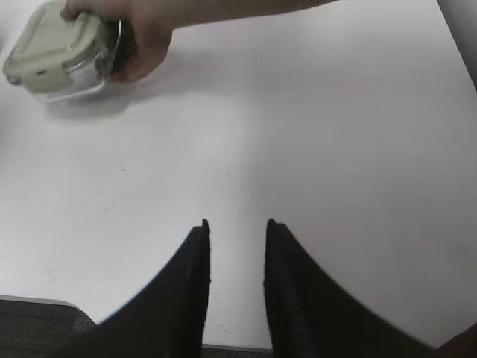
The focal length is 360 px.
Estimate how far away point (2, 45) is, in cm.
52.9
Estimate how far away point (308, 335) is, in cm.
6.4
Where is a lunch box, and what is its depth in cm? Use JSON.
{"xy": [56, 52], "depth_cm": 38.3}
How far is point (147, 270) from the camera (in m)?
0.343
